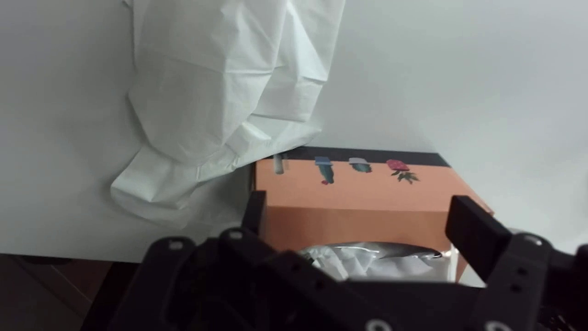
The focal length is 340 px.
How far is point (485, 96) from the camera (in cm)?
39.7
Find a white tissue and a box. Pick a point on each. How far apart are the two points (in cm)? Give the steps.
White tissue: at (233, 55), depth ≈ 33.8 cm
Box: at (350, 194), depth ≈ 32.8 cm
Gap across the image ≈ 18.0 cm
Depth gap = 33.8 − 32.8 = 1.0 cm
Total distance = √(gap across the image² + depth gap²) = √(18.0² + 1.0²) = 18.0 cm
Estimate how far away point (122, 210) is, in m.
0.43
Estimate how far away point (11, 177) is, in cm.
38.8
